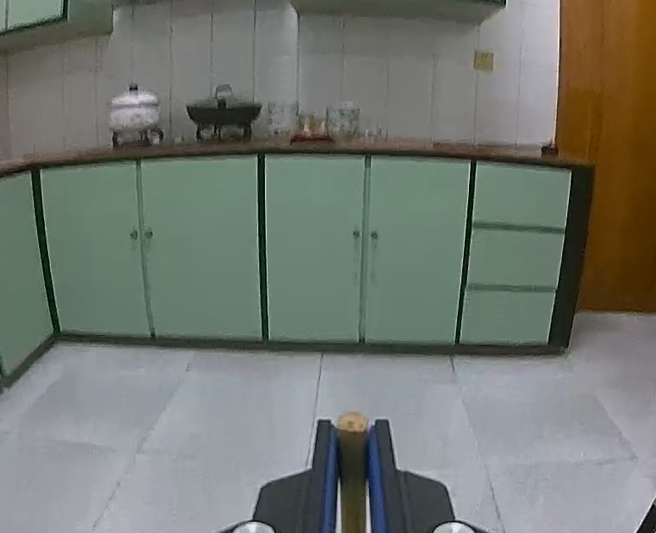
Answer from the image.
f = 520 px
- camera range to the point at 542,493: 120 centimeters
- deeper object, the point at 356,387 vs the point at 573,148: The point at 573,148
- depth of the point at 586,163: 172 centimeters
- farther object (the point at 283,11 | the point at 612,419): The point at 283,11
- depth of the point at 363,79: 222 centimeters
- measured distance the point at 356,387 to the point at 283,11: 164 centimeters
